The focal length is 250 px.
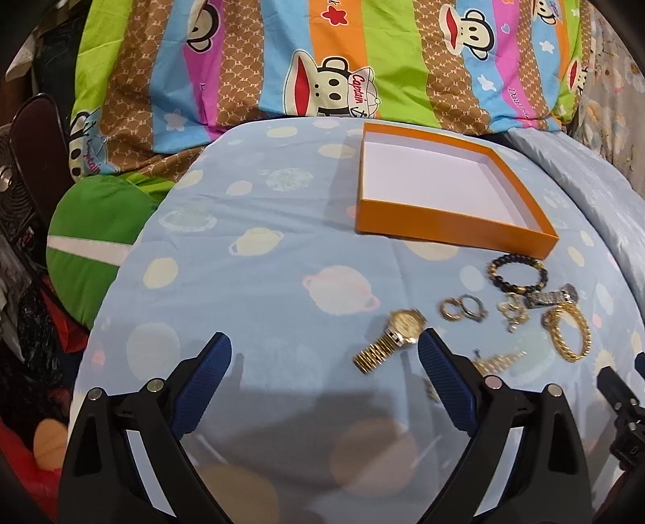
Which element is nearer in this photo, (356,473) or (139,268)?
(356,473)

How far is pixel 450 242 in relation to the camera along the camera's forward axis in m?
0.192

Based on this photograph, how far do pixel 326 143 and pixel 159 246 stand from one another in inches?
10.00

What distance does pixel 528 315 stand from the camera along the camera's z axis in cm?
14.2

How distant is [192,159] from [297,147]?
1.027 ft

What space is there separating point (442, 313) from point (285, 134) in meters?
0.341

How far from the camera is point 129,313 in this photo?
0.151m

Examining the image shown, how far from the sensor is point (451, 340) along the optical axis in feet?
0.459

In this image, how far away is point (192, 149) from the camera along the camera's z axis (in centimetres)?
46.7

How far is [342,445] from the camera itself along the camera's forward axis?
104mm

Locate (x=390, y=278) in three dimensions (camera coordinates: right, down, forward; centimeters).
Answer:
(4.9, 1.2, 17.3)

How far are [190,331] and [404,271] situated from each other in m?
0.158

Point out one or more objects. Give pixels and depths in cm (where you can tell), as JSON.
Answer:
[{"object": "gold watch", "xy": [393, 336], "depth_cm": 13.4}, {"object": "green cushion", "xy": [93, 241]}, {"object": "blurred strip", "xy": [550, 298]}, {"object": "orange box", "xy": [451, 229], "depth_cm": 18.3}]

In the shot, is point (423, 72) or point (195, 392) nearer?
point (195, 392)

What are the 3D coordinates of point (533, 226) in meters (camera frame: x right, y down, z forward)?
(0.236, -0.040, 0.199)

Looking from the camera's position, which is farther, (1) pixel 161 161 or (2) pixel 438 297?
(1) pixel 161 161

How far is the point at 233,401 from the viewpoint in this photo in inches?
4.66

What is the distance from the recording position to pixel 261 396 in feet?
0.399
